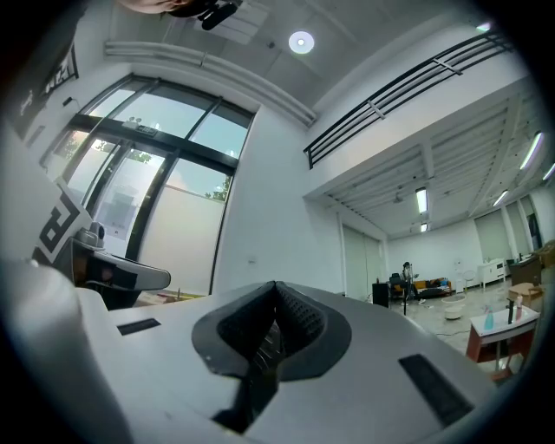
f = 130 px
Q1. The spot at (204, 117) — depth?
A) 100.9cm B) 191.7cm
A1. B) 191.7cm

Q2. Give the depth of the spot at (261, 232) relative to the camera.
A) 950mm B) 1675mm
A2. B) 1675mm

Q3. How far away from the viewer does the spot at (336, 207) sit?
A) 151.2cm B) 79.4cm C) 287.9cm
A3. C) 287.9cm

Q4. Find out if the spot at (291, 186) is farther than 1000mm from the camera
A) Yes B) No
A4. A) Yes

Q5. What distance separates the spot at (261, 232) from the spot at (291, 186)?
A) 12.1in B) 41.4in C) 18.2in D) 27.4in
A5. B) 41.4in

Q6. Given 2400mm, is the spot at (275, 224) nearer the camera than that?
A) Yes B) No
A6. A) Yes

